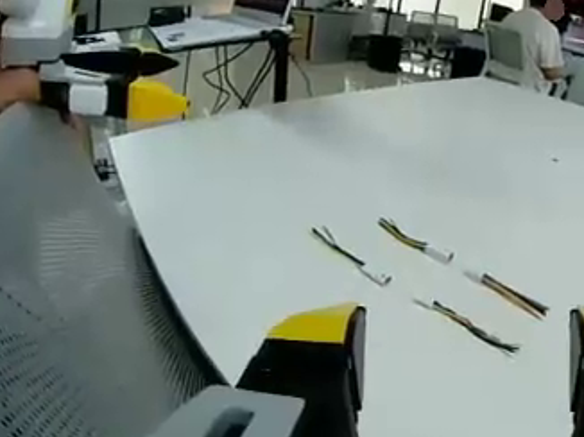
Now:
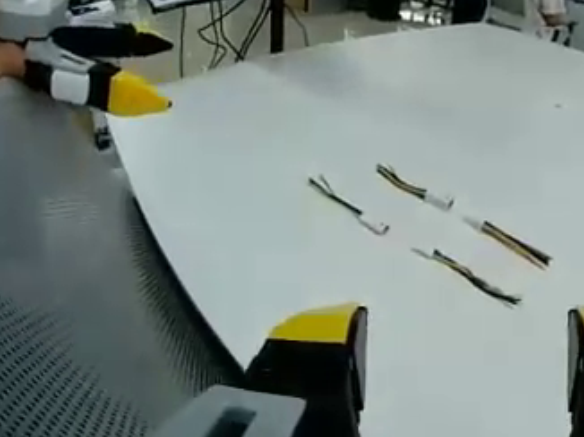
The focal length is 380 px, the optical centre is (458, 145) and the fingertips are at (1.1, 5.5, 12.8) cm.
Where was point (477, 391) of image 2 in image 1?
[475, 432]
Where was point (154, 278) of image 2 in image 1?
[161, 317]
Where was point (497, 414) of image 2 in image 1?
out of view
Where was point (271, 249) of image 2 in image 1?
[274, 294]
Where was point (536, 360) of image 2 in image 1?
[533, 399]
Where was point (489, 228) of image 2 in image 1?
[488, 280]
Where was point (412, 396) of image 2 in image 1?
out of view
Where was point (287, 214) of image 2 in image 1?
[288, 261]
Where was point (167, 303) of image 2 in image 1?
[170, 338]
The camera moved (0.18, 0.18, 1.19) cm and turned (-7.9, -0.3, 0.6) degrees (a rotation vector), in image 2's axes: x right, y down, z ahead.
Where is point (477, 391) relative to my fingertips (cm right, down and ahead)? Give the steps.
In image 1: (475, 432)
Lens distortion: too large to triangulate
Depth: about 18.9 cm
Right of the camera: about 1.1 cm
Down from the camera: about 14.4 cm
Offset = (right, down, depth) - fingertips = (1.1, 14.4, 18.9) - (1.1, 5.5, 12.8) = (0.0, 8.9, 6.1) cm
Would the fingertips close on that exact spot? no
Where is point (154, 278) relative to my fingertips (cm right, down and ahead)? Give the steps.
In image 1: (161, 317)
Lens distortion: too large to triangulate
Depth: about 20.5 cm
Right of the camera: about -23.0 cm
Down from the camera: about 10.0 cm
Offset = (right, down, depth) - fingertips = (-23.0, 10.0, 20.5) - (1.1, 5.5, 12.8) = (-24.1, 4.5, 7.7) cm
Would the fingertips close on that exact spot? no
